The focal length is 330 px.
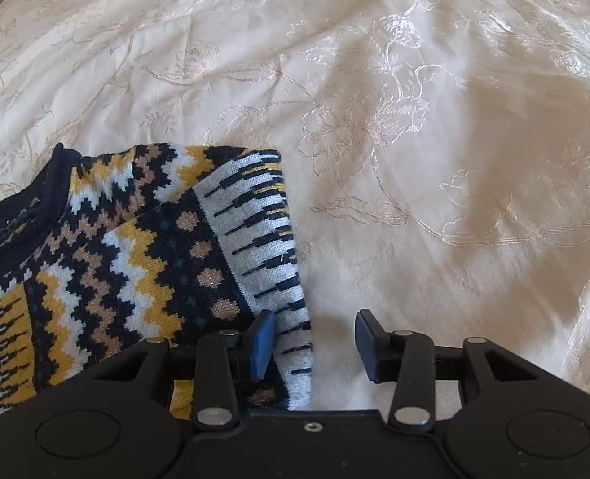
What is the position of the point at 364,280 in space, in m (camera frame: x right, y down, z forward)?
(0.035, 0.021, 0.167)

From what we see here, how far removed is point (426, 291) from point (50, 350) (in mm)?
221

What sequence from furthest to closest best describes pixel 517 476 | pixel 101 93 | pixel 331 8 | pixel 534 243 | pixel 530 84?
pixel 331 8, pixel 101 93, pixel 530 84, pixel 534 243, pixel 517 476

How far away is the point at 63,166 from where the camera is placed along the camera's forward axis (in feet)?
0.67

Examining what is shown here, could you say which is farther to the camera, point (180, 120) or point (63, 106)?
point (63, 106)

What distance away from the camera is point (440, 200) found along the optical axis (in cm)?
17.9

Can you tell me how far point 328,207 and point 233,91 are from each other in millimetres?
122

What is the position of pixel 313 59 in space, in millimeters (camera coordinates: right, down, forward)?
(13, -144, 240)

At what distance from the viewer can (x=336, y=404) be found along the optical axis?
0.476 ft

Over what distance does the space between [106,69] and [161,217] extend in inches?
8.54

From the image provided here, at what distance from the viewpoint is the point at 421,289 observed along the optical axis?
15.9 centimetres

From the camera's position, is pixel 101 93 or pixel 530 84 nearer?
pixel 530 84

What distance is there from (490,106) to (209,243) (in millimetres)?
224

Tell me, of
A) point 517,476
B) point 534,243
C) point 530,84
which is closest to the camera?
point 517,476

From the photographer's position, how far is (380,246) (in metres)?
0.17

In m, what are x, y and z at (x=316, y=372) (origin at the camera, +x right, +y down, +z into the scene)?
(0.010, 0.064, 0.153)

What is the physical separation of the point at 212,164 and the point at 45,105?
0.812 ft

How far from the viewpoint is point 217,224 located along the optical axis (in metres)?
0.17

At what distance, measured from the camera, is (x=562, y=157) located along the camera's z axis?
152 mm

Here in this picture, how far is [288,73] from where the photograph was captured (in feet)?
0.77

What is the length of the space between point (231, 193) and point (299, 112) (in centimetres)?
8.5

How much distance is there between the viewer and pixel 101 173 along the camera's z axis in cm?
20.6

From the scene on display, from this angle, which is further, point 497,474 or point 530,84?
point 530,84
